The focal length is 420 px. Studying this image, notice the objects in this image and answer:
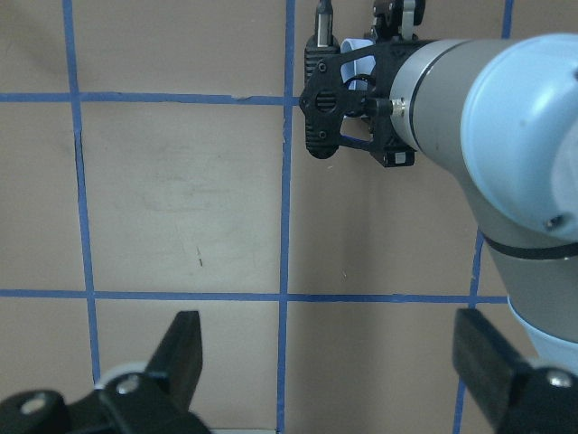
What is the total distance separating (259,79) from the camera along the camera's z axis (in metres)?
0.472

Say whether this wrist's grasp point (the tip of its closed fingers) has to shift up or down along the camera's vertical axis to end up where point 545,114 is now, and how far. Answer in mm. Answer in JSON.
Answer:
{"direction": "up", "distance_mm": 74}

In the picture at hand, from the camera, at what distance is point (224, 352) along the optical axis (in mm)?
543

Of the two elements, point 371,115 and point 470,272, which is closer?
point 371,115

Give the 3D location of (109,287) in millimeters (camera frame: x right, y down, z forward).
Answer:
(-231, 88, 521)

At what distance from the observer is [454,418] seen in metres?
0.570

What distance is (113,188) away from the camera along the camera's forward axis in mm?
495

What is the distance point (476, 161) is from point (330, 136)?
146 mm

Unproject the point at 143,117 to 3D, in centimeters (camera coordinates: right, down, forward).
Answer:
(-17.4, -11.2, 47.9)

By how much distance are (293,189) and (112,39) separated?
25.8 cm

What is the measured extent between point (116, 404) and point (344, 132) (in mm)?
429

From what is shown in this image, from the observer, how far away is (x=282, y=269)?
521mm

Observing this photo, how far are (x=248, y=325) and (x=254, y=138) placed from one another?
0.234 meters

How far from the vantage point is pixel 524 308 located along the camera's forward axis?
226 millimetres

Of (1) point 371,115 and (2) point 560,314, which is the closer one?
(2) point 560,314

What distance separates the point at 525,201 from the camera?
16.4 centimetres

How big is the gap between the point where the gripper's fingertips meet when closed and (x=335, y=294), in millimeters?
376

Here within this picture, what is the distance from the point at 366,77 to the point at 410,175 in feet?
0.682

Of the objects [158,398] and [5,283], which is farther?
[5,283]

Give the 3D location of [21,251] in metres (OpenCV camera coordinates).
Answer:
(-0.333, 0.044, 0.510)

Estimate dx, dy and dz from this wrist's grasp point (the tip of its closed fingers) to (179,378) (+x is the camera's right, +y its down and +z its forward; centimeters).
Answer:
(-4.4, 0.7, -4.0)

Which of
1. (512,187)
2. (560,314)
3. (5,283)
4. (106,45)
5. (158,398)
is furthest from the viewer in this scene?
(5,283)

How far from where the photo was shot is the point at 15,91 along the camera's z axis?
1.542 feet

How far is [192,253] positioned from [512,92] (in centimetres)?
42.0

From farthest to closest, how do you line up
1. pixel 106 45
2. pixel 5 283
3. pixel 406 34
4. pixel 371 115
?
pixel 5 283 > pixel 106 45 > pixel 406 34 > pixel 371 115

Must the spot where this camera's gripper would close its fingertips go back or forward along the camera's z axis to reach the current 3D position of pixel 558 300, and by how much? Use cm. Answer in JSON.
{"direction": "forward", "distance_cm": 4.7}

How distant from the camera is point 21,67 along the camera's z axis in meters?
0.465
